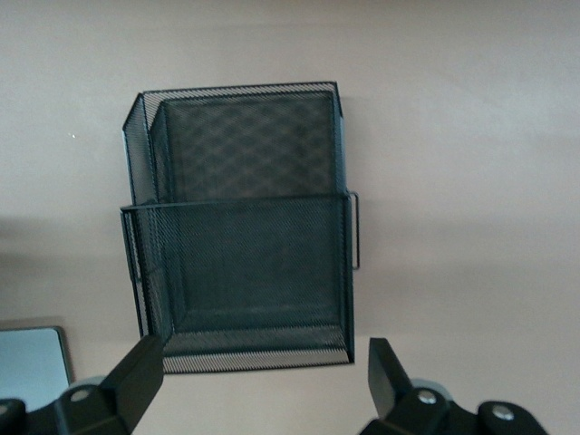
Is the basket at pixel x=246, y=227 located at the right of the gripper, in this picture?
No.
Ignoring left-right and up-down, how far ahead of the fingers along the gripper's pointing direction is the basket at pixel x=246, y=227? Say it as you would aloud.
Thirty-six centimetres.
